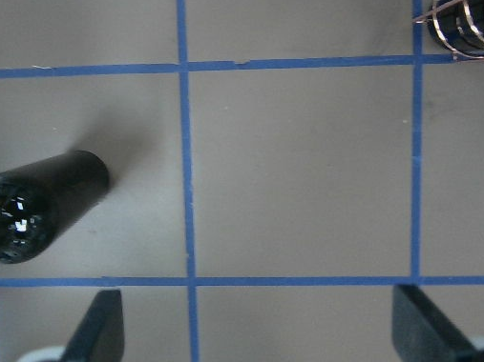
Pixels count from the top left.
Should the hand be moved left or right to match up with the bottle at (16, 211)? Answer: left
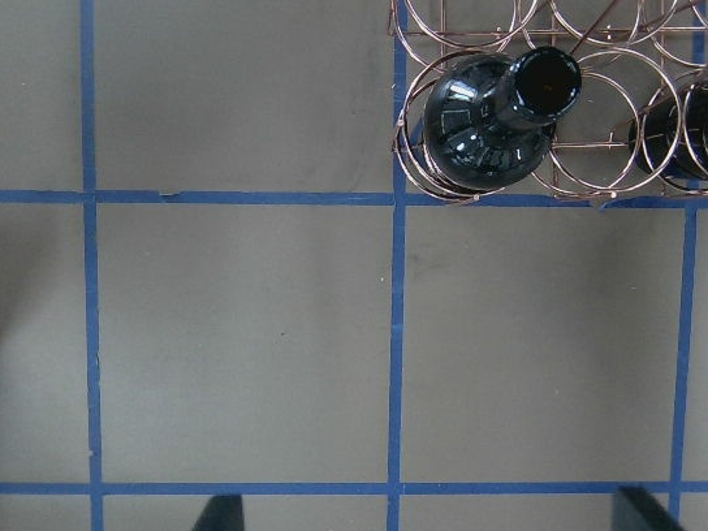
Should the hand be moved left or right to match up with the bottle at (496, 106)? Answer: right
